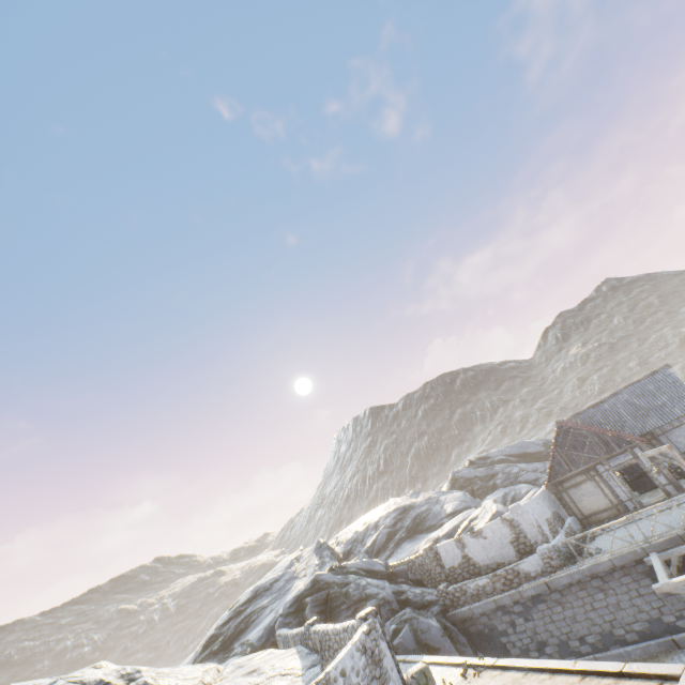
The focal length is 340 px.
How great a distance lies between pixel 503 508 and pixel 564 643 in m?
8.70

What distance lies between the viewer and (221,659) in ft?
75.0

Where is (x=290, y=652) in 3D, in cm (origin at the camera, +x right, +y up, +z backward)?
(-246, -1467, -1622)

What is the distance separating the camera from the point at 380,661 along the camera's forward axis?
10.6 m

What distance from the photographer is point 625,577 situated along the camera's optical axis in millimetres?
15141

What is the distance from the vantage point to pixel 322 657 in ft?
48.3

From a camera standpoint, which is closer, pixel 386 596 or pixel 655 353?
pixel 386 596

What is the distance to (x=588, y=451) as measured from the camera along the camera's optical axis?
21.2 meters

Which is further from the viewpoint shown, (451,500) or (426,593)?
(451,500)

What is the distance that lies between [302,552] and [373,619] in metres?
20.4

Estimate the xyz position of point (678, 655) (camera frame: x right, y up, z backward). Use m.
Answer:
(13.00, -12.13, -13.27)

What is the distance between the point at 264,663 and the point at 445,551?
442 inches

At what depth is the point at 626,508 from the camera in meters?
19.9

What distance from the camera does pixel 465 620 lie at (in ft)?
61.0

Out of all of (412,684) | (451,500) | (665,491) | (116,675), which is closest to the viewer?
(412,684)

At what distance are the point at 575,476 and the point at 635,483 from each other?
16.7 ft

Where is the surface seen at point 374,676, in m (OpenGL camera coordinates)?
(0.93, -9.80, -10.04)

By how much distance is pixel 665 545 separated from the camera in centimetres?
1450

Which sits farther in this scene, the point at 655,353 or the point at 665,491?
the point at 655,353

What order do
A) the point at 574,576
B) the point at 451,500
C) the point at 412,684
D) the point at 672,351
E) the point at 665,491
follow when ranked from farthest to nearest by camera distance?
1. the point at 672,351
2. the point at 451,500
3. the point at 665,491
4. the point at 574,576
5. the point at 412,684

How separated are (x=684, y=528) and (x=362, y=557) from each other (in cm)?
2125

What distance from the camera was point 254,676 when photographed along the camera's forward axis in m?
14.7

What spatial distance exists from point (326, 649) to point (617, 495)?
1826 cm
